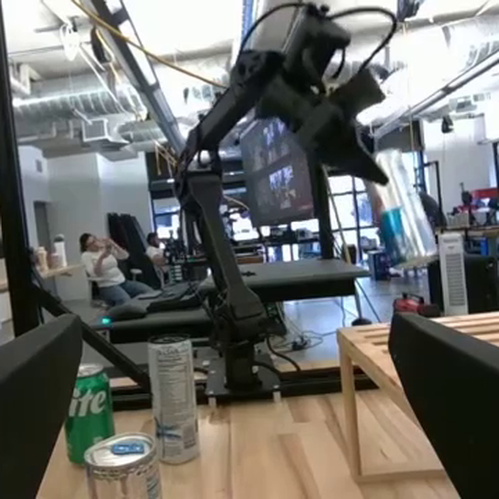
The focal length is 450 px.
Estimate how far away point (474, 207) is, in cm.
468.6
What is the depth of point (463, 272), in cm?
349.0
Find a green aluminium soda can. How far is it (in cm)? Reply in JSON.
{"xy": [89, 417], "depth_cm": 58.1}
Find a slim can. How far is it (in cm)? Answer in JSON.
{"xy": [169, 348], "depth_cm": 56.8}
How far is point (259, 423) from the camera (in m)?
0.663
